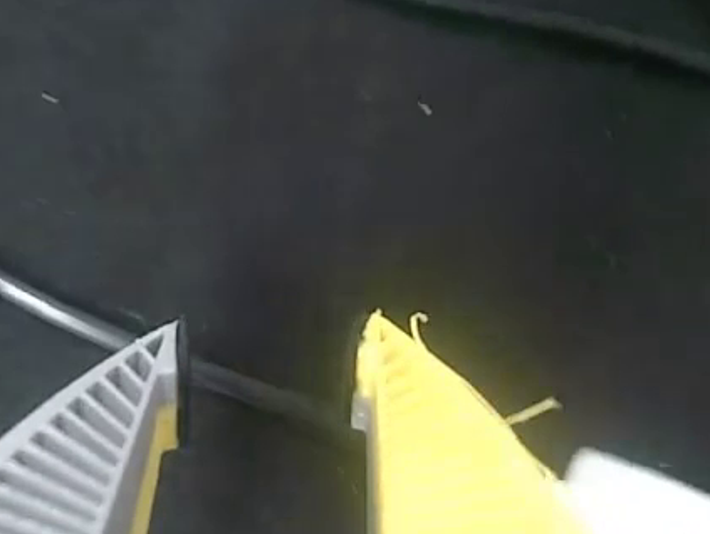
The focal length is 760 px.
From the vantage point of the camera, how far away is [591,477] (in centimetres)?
15.3

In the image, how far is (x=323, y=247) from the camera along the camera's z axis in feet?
0.501

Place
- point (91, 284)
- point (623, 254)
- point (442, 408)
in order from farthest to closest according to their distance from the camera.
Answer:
point (623, 254)
point (91, 284)
point (442, 408)

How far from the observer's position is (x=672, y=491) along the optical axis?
153mm

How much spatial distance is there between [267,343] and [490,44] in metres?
0.076

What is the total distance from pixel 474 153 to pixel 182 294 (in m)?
0.066

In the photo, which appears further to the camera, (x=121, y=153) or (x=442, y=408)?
(x=121, y=153)

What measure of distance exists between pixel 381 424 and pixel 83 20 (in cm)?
10.0

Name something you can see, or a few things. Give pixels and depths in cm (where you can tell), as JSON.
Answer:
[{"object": "thin black cord", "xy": [15, 284]}, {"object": "black worktop", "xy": [502, 150], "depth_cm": 16.0}]

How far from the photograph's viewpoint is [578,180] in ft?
0.535

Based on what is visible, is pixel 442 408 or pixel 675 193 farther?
pixel 675 193

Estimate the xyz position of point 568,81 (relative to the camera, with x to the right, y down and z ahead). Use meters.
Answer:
(0.043, -0.038, 0.163)

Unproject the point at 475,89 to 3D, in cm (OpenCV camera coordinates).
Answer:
(2.4, -3.6, 15.9)

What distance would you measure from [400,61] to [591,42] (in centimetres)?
4.0

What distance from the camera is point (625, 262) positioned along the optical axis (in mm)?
165

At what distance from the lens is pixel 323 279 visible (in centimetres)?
15.3

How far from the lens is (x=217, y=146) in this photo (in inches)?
5.87

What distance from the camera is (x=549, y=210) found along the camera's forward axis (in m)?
0.162
